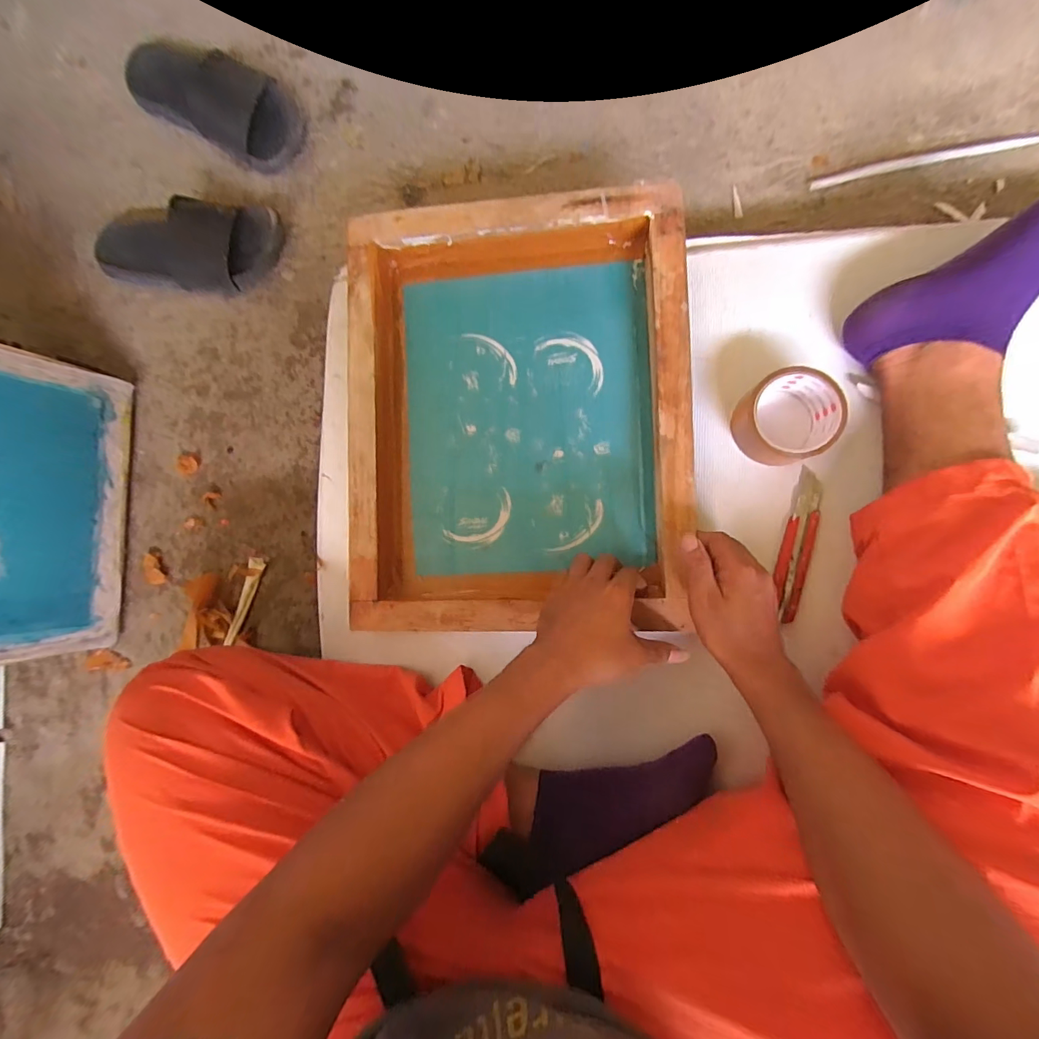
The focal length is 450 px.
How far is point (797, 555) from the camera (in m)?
0.469
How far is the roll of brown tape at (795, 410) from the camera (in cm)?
45.9
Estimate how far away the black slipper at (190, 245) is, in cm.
60.4
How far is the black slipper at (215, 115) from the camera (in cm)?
61.6
